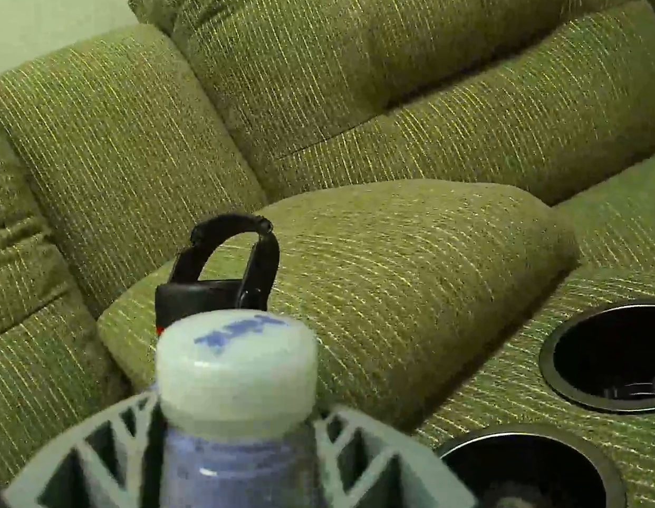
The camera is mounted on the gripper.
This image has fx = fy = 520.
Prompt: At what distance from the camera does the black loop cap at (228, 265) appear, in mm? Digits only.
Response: 433

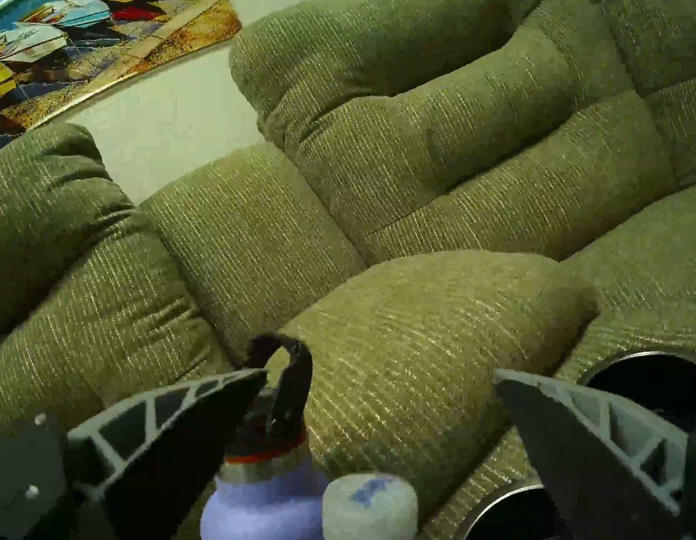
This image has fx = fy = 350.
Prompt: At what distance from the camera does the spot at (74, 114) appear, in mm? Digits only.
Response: 779

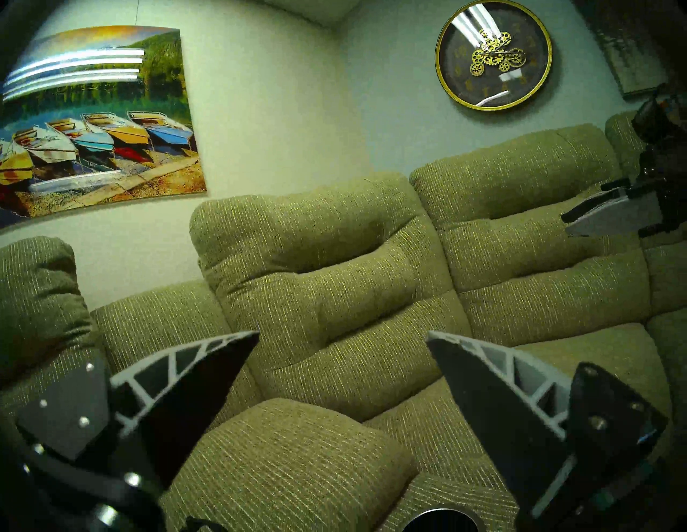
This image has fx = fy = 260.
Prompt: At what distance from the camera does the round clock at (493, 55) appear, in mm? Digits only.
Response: 1049

